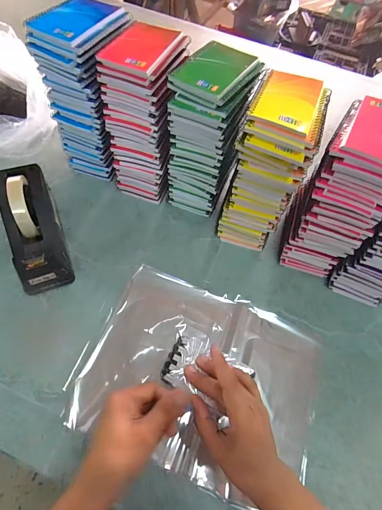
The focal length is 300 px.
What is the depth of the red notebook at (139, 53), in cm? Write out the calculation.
Edges: (95, 57), (184, 36)
Real size ≈ 13.7 cm
Size in the image = sqrt((184 - 95)^2 + (57 - 36)^2) = 91 px
Depth = focal length * real size / size in the image = 300 * 13.7 / 91 = 45.2 cm
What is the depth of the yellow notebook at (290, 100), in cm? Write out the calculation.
Edges: (305, 77), (287, 136)
Real size ≈ 8.5 cm
Size in the image = sqrt((305 - 287)^2 + (136 - 77)^2) = 62 px
Depth = focal length * real size / size in the image = 300 * 8.5 / 62 = 41.1 cm
